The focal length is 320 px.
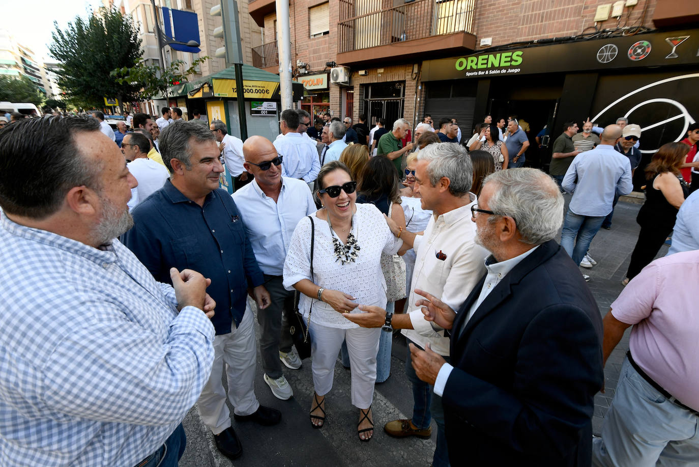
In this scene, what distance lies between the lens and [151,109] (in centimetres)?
2705

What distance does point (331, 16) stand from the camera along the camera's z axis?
45.6 ft

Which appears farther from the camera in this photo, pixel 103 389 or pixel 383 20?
pixel 383 20

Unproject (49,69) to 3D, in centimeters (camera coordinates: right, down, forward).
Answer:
(-1863, -1016, 2011)

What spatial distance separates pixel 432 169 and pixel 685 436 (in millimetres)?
1741

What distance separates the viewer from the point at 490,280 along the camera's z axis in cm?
146

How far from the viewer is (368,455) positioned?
230cm

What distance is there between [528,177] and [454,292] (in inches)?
26.3

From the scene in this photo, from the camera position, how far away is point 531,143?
1095 cm

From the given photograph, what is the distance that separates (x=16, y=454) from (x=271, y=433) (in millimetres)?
1792

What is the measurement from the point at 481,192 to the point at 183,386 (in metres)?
1.34

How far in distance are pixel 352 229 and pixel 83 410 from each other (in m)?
1.59

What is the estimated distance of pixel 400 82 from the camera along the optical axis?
12.8m

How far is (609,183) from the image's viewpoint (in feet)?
14.3

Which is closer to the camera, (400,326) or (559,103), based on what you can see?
(400,326)

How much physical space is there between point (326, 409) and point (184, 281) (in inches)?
71.0

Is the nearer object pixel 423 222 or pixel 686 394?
pixel 686 394

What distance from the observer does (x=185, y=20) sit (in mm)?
9781

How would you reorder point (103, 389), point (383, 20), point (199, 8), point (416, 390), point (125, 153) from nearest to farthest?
point (103, 389) → point (416, 390) → point (125, 153) → point (383, 20) → point (199, 8)

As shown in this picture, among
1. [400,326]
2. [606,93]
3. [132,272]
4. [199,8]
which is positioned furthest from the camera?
[199,8]

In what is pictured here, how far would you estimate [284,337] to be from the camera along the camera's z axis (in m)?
3.09

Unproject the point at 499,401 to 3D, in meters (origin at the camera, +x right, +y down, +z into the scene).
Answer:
(0.55, 0.61, 1.18)

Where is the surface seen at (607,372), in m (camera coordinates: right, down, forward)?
(2.37, 1.27, 2.98)
